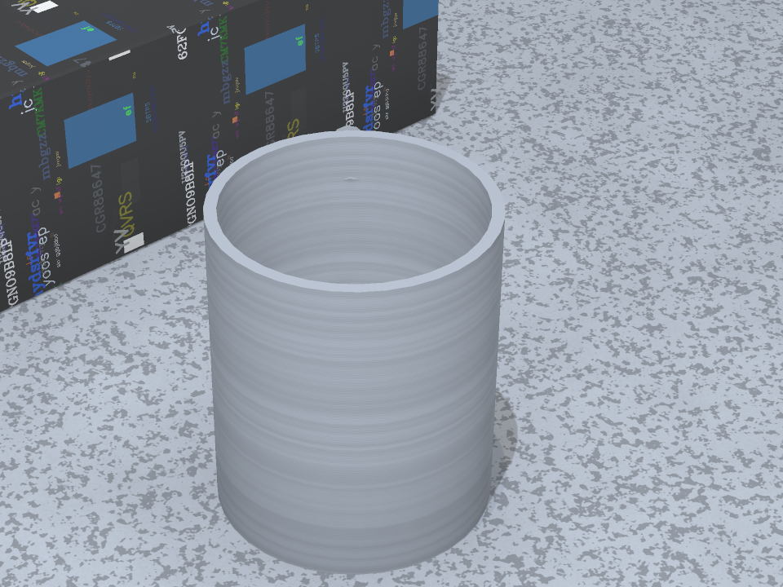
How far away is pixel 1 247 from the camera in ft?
1.773

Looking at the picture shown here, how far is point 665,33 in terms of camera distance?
27.45 inches

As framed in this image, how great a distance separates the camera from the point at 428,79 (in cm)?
63.6

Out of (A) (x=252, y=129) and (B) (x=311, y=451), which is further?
(A) (x=252, y=129)

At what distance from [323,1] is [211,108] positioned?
0.159ft

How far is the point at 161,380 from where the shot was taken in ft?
1.729

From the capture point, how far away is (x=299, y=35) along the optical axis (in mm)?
586

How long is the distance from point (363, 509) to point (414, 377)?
0.127 feet

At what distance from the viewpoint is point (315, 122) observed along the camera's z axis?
1.993 feet

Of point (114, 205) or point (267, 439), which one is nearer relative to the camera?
point (267, 439)

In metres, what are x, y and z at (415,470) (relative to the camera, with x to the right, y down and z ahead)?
(0.006, 0.041, 0.451)

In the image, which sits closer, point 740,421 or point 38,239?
point 740,421

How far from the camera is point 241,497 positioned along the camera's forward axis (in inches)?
18.43

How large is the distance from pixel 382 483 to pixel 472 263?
2.29 inches

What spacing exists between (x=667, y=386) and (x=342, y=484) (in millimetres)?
117

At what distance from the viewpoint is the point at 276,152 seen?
1.534ft

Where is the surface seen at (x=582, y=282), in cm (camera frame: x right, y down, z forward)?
(5.6, -0.3, 56.7)
